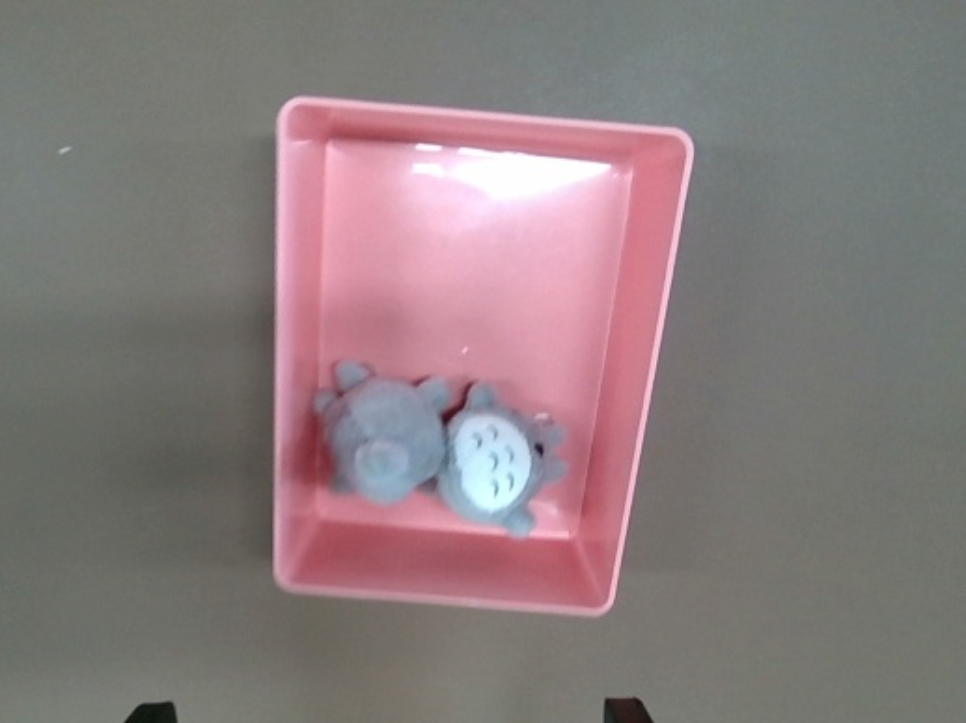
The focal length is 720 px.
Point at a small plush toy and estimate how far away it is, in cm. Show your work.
Pixel: (383, 423)
Opposite edges: (321, 423), (444, 447)
Size in the image = sqrt((444 - 321)^2 + (447 - 423)^2) = 125 px
True size ≈ 9.2 cm
Depth = focal length * true size / size in the image = 720 * 9.2 / 125 = 53.0 cm
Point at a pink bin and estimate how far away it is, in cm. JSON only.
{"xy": [465, 246], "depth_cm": 52.7}
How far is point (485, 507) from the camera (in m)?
0.515
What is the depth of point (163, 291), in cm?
54.3
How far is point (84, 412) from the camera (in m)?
0.575
